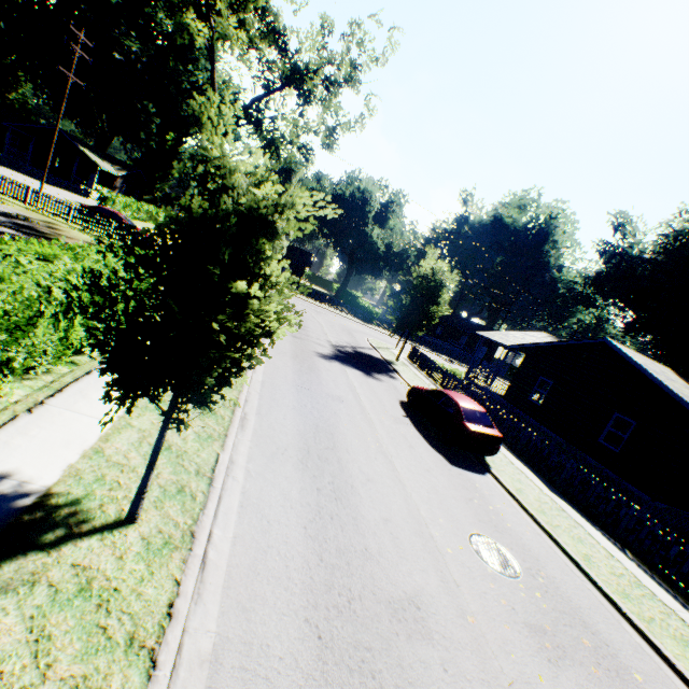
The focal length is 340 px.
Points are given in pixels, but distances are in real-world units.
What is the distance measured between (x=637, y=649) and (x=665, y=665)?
501mm

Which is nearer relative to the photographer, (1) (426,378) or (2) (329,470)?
(2) (329,470)

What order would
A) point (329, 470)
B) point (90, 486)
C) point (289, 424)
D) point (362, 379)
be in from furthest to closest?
point (362, 379) → point (289, 424) → point (329, 470) → point (90, 486)

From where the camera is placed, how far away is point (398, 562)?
236 inches

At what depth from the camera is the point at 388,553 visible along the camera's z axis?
6074mm

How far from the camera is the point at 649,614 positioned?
300 inches

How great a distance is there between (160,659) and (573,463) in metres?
14.6

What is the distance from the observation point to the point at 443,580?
6020 millimetres

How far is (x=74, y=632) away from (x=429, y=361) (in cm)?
2466

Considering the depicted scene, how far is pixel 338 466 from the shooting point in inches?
321

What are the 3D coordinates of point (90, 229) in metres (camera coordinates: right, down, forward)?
(-17.19, -7.77, 23.36)

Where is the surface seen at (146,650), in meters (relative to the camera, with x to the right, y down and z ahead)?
(-1.88, 2.92, 3.29)

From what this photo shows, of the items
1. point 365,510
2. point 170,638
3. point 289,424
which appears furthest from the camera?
point 289,424

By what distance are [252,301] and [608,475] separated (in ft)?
61.4

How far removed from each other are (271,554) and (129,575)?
186 centimetres

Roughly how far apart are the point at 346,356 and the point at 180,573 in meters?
16.3

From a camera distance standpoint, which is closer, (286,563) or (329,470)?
(286,563)

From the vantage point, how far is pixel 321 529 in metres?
5.96

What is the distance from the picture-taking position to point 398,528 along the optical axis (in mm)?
6902

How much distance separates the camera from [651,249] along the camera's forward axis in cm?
3747

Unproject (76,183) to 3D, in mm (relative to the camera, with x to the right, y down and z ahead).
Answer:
(-37615, -22629, 48438)

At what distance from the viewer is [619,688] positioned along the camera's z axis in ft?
17.8

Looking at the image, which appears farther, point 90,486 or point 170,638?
point 90,486
